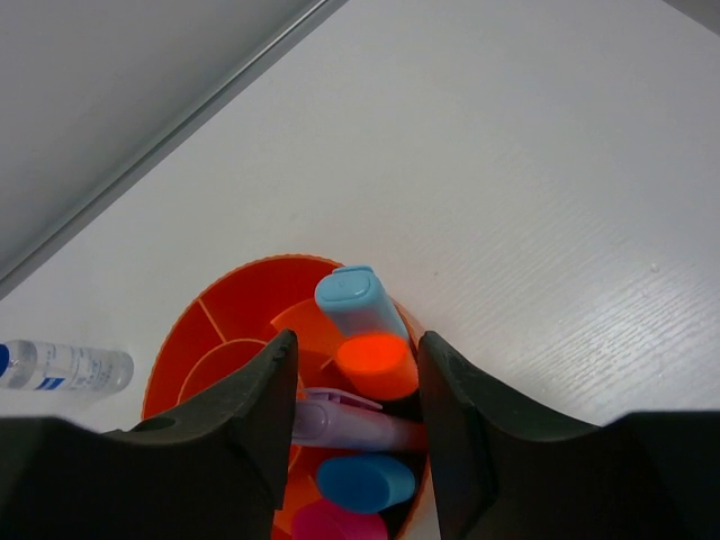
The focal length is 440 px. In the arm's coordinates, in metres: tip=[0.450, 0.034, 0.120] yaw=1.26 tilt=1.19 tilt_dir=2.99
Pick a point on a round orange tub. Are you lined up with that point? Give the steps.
Round orange tub: pixel (263, 297)
Where the gripper would land, going straight down: (359, 342)
Offset right in the image ~ -0.075 m
Offset up in the image ~ 0.037 m
Image right, in the arm's axes = (cos(yaw), sin(yaw)) = (cos(1.26), sin(1.26)) = (0.306, 0.952)
Image up, in the arm's axes = (-sin(yaw), cos(yaw)) = (-0.952, 0.306)
Move = offset right * image right + offset up * image up = -0.075 * (0.306, 0.952) + 0.037 * (-0.952, 0.306) = (-0.058, -0.060) m
New position = tip + move = (0.450, 0.034) + (-0.058, -0.060) = (0.392, -0.026) m
Distance to move = sqrt((-0.058)**2 + (-0.060)**2) = 0.083 m
Lined up (within 0.02 m)? 0.083 >= 0.02, so no
